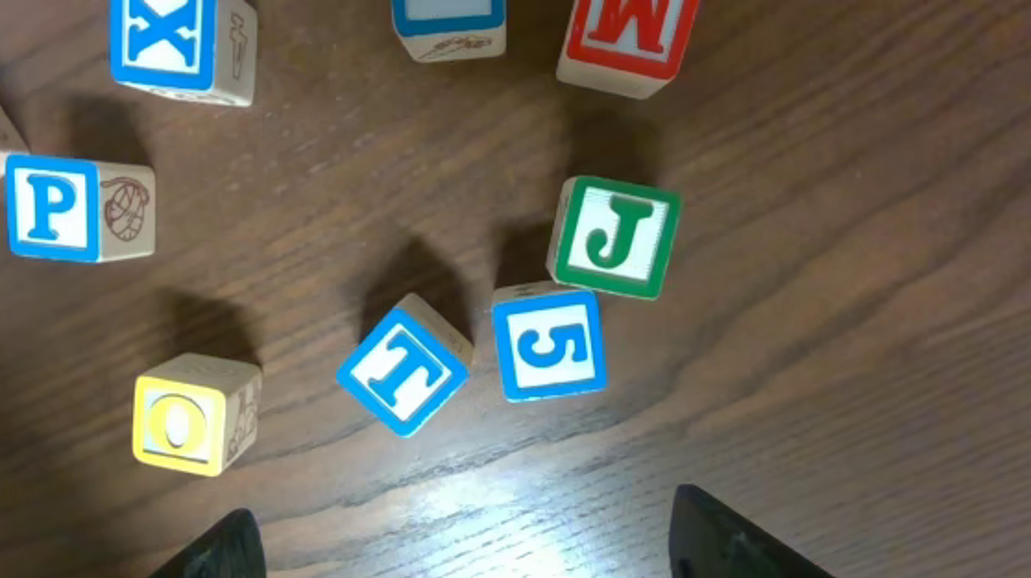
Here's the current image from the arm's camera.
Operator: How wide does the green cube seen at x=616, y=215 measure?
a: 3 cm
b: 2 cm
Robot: a: 3 cm
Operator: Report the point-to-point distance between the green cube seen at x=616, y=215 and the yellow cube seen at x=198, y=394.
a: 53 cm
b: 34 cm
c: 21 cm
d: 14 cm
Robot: d: 14 cm
